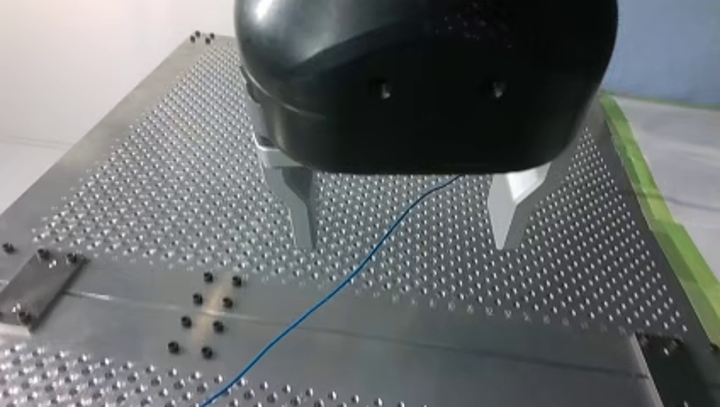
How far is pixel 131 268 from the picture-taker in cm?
53.9

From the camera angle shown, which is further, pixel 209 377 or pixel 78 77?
pixel 78 77

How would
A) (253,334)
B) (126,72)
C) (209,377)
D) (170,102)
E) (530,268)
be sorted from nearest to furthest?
(209,377), (253,334), (530,268), (170,102), (126,72)

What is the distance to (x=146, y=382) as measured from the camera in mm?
438

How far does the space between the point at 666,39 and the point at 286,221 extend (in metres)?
1.08

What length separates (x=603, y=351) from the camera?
0.52 metres

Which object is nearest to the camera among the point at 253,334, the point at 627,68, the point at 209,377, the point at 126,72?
the point at 209,377

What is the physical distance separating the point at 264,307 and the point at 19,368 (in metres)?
0.21

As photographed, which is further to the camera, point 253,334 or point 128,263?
point 128,263

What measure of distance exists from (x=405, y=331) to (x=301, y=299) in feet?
0.36

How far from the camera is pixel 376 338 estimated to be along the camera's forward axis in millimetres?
499

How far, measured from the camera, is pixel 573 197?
0.73 m

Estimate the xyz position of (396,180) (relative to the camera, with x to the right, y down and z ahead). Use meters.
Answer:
(0.042, -0.054, 0.717)

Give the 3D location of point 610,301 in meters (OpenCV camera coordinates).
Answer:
(0.270, 0.090, 0.572)

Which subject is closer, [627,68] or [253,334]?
[253,334]

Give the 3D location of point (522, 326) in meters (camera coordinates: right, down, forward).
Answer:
(0.160, 0.110, 0.530)

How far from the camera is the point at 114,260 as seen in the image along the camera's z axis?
54.5cm

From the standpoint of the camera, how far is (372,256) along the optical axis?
59.0 centimetres

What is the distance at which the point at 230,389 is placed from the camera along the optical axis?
1.446 ft

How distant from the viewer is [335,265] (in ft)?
1.88

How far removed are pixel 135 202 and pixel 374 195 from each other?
296 mm

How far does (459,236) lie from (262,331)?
271mm

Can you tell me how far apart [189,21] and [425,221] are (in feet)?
4.01
